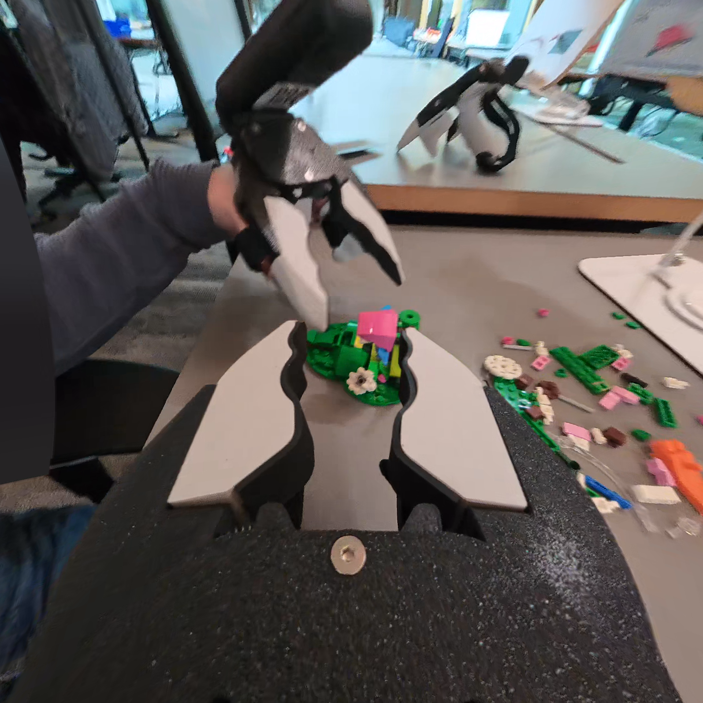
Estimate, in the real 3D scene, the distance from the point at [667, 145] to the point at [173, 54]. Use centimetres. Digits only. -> 328.3
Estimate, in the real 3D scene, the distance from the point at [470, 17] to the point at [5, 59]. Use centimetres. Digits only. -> 581.4
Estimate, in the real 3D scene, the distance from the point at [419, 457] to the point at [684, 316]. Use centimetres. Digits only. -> 38.2
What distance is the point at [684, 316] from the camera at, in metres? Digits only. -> 0.287
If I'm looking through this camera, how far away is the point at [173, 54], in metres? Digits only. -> 0.233
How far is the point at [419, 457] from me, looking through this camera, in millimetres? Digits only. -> 70
